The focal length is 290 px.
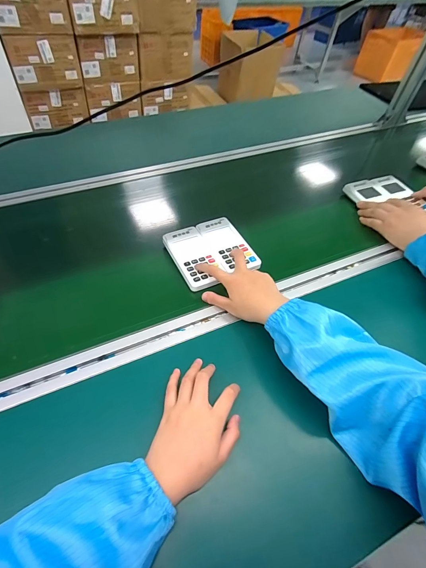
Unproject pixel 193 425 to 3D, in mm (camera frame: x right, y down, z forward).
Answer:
(-23, 158, 311)

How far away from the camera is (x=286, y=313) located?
15.34 inches

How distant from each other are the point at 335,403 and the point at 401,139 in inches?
41.43

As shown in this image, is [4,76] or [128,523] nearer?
[128,523]

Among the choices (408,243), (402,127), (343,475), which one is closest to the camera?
(343,475)

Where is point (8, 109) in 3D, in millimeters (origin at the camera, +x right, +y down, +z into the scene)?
(-951, -797, 1338)

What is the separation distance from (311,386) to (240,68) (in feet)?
6.194

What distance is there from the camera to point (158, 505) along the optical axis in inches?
10.14

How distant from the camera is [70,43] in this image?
1295 mm

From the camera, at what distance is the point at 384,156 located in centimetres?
108.9

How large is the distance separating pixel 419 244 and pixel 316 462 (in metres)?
0.409

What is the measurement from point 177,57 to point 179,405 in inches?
68.67

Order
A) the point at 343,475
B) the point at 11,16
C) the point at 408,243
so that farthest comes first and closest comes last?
the point at 11,16 → the point at 408,243 → the point at 343,475

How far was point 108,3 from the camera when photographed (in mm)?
1250

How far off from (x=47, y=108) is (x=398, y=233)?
5.240 ft

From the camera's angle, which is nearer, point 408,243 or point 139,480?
point 139,480

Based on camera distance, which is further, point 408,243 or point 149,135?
point 149,135

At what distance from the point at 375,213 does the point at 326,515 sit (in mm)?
535

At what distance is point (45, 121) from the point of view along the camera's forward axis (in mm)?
1433

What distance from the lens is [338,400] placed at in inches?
13.29

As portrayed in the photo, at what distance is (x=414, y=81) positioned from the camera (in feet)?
3.012

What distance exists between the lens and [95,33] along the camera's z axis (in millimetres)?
1305

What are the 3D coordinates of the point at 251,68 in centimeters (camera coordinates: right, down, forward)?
(19.1, -113.1, 166.0)
